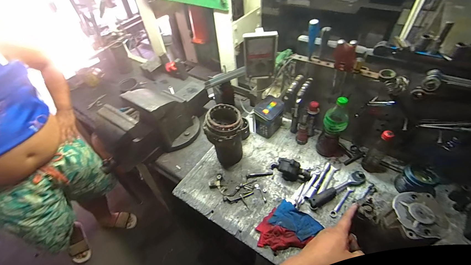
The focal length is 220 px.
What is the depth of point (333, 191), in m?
0.766
